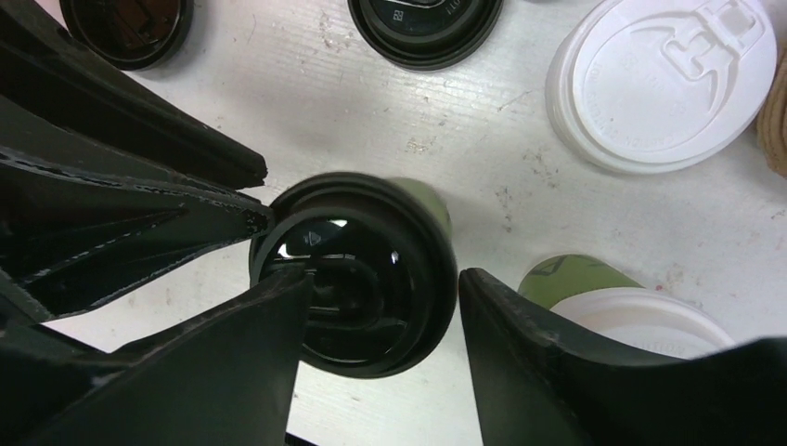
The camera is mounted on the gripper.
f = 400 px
Prompt: A speaker who always confuses left and right asks for 'the left one' of the black lid at (356, 231) and the white lid at (649, 321) in this picture. Which do they actually want, the white lid at (649, 321) or the black lid at (356, 231)?
Response: the white lid

Prompt: Suppose another picture is butted against this photo's right edge. Is the white lid at (649, 321) nearer that shared border than the opposite edge?
Response: yes

